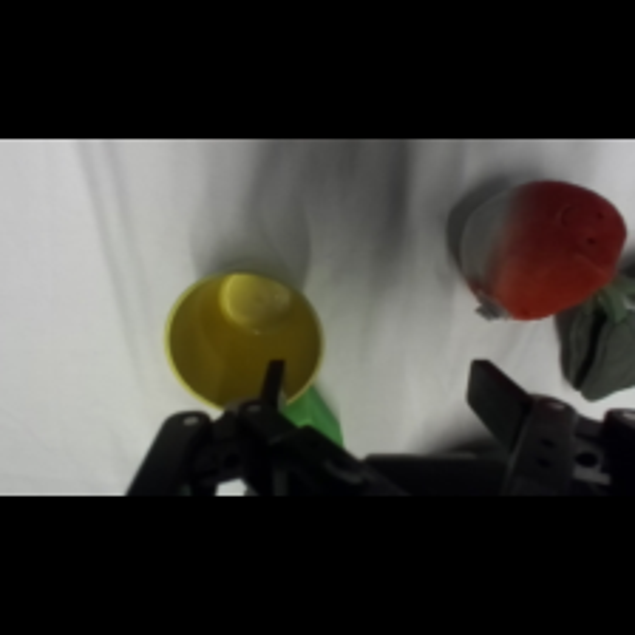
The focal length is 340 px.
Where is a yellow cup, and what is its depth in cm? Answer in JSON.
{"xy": [222, 333], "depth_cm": 23.4}
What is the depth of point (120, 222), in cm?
22.3
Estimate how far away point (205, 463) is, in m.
0.104
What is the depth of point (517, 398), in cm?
12.4
